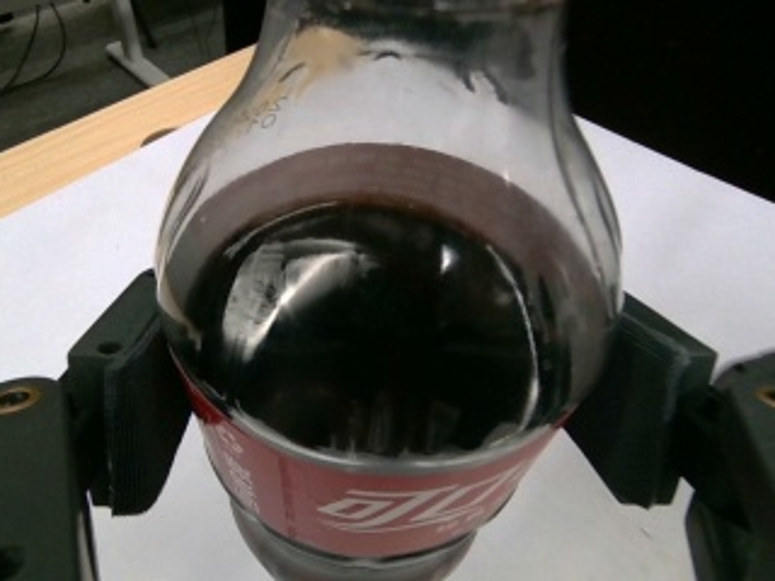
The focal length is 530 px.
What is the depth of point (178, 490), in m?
0.232
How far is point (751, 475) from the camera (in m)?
0.058
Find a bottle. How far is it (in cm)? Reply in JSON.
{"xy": [388, 291], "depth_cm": 6.7}
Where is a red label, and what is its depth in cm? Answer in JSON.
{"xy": [354, 514], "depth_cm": 7.6}
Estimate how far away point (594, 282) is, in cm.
7.2
